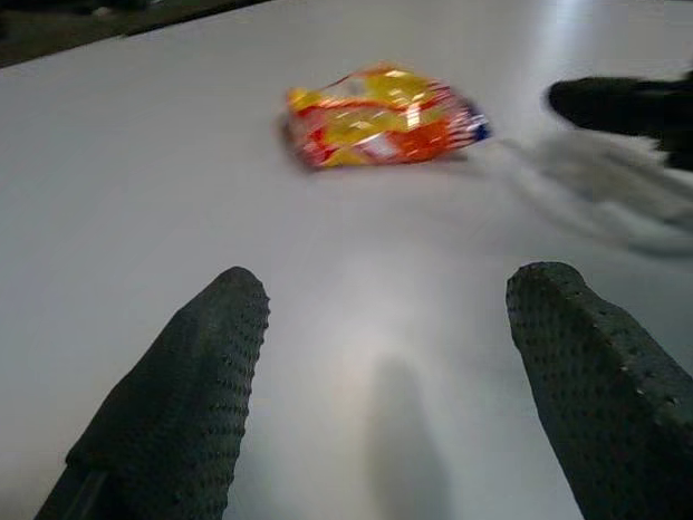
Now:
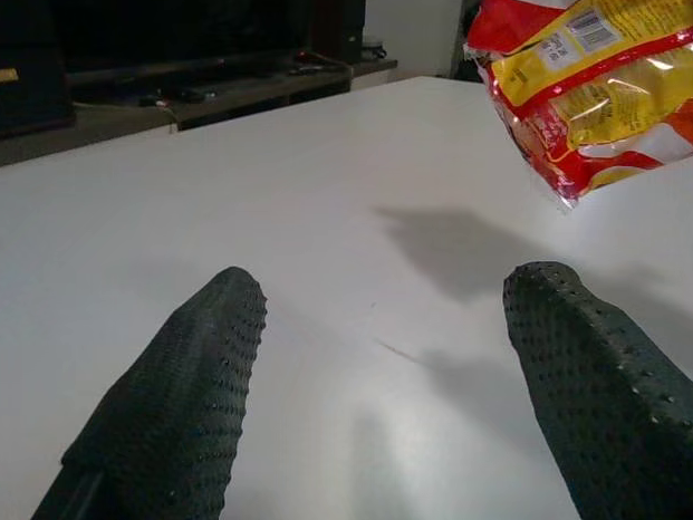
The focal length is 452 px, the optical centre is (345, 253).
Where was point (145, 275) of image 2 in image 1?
[117, 182]
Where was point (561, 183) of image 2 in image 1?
moved
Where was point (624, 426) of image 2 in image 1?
on the gripper
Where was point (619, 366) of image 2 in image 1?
on the gripper
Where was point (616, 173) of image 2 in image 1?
moved
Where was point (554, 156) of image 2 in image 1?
moved
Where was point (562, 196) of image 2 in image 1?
moved
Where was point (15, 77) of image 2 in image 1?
out of view
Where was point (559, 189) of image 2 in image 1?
moved
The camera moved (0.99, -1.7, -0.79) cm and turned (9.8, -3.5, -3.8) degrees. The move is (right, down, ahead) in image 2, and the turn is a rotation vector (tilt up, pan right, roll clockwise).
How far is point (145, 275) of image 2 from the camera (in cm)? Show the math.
In image 1: (117, 182)
Lens distortion: small
Without the rotation = (117, 182) rotated by (-9.8, 3.5, 3.8) degrees = (156, 247)
Parallax in y = 247 - 275 = -28 px
Pixels from centre = 247 - 253 = -6 px
Depth = (focal length · move down - pixels from centre · move ahead) / parallax = (452 · (-1.7) - (-6) · (-0.79)) / (-28) = (-768.4 - 4.74) / (-28) = -773.14 / (-28) = 27.6 cm
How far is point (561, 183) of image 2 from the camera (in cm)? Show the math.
In image 1: it moved, so can't triangulate
Depth ≈ 19.8 cm
